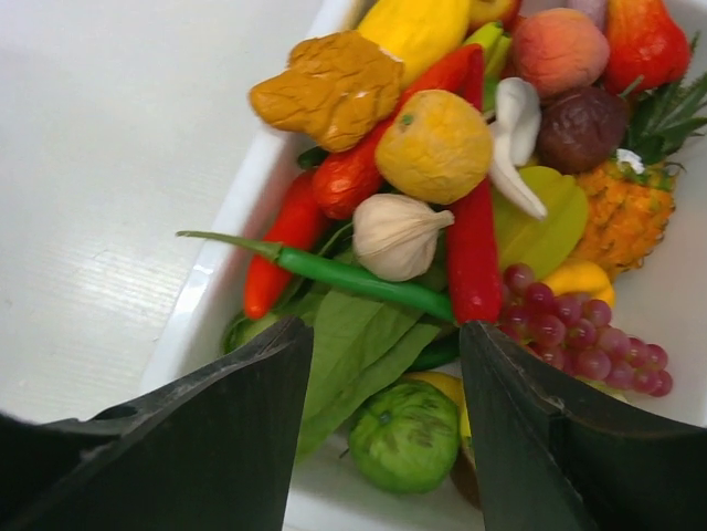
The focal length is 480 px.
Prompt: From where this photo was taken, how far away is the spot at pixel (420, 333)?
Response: 29.9 cm

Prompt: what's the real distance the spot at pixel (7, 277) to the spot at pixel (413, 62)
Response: 33.3 cm

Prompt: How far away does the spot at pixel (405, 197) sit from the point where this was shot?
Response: 24.9 cm

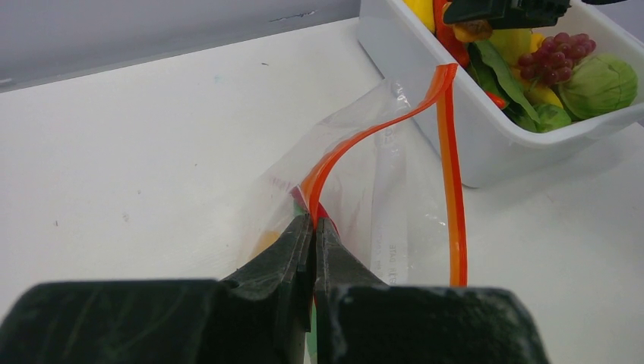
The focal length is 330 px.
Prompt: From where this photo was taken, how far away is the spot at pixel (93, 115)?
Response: 45.8 cm

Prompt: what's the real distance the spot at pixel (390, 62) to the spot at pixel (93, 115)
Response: 44.5 cm

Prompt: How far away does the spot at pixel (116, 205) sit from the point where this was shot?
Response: 39.4 cm

